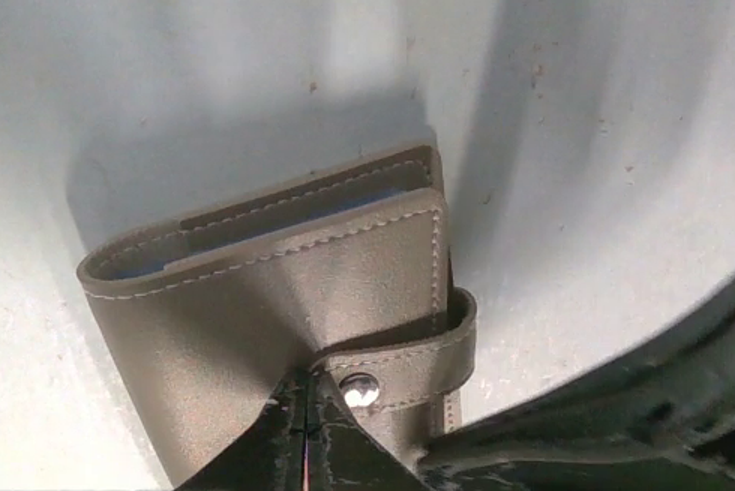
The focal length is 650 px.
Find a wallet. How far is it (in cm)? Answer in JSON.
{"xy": [294, 280], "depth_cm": 13.2}
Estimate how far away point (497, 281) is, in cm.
17.0
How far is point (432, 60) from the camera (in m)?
0.13
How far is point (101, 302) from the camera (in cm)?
12.5
